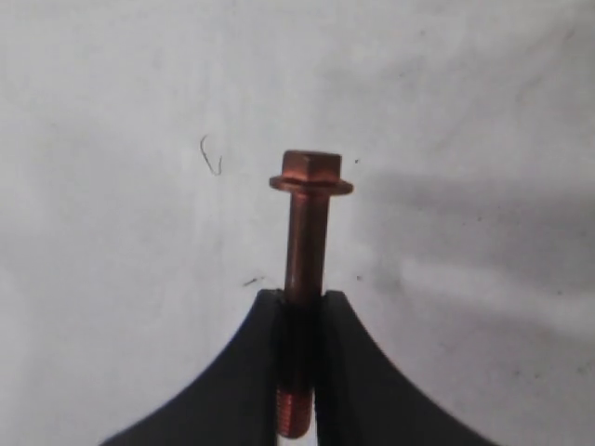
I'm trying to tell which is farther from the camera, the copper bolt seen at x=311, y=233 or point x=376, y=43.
point x=376, y=43
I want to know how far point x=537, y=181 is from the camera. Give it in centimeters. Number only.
13.7
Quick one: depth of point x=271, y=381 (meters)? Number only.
0.077
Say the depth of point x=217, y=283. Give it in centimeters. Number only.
18.6
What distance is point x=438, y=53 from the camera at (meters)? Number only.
0.142
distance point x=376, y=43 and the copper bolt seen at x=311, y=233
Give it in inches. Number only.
3.1
